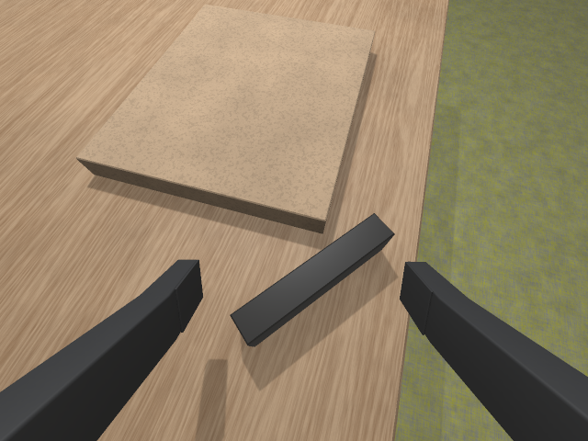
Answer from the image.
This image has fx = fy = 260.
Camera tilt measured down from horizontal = 63 degrees
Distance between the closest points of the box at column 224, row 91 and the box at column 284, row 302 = 1.6 cm
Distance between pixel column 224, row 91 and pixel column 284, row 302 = 18.8 cm
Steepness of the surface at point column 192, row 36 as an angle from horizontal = 0 degrees
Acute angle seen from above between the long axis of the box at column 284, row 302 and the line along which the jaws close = 36 degrees
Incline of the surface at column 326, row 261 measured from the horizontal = 0 degrees
